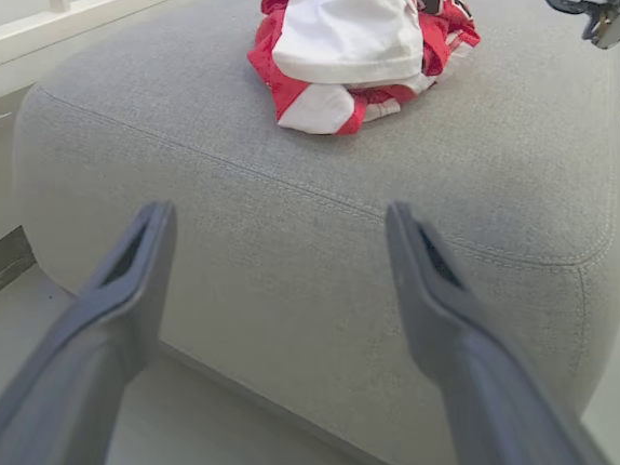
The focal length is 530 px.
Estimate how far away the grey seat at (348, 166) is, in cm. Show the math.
Actual span ≈ 46.7 cm
Edge pixels: (115, 37), (618, 316)
Apparent span = sqrt((618 - 115)^2 + (316 - 37)^2) = 575 px
Distance from the camera = focal length * actual span / apparent span = 530 * 46.7 / 575 = 43.0 cm
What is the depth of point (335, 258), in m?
0.360
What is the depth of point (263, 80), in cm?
43.8
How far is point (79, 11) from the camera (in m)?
0.817
